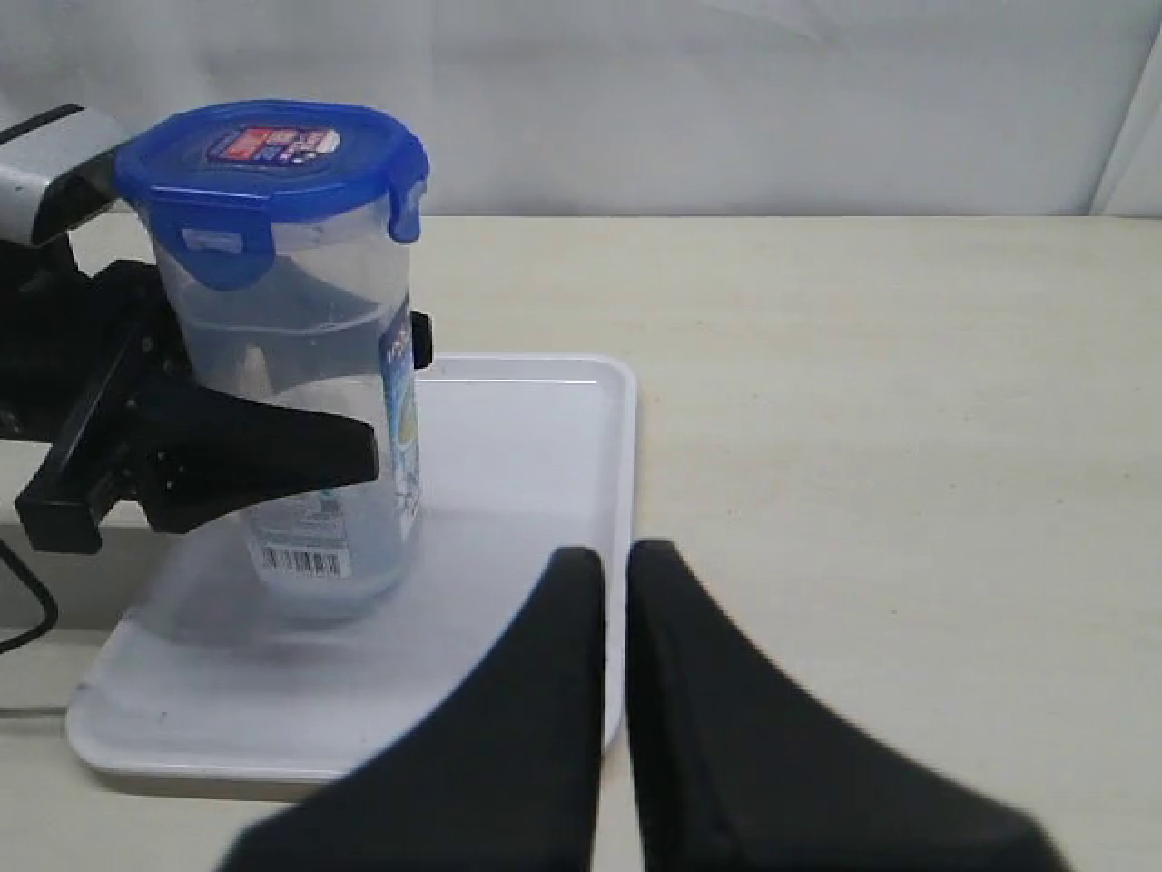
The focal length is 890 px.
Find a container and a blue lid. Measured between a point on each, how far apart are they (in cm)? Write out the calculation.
Container: at (276, 208), depth ≈ 24.6 cm
Blue lid: at (231, 168), depth ≈ 26.0 cm
Difference in the image plane ≈ 2.3 cm
Depth difference = 26.0 - 24.6 = 1.4 cm
Total distance = sqrt(difference in the image plane^2 + depth difference^2) = sqrt(2.3^2 + 1.4^2) = 2.7 cm
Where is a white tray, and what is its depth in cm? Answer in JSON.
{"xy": [204, 689], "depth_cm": 34.3}
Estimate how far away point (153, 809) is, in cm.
30.3
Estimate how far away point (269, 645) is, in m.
0.36
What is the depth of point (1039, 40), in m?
0.60
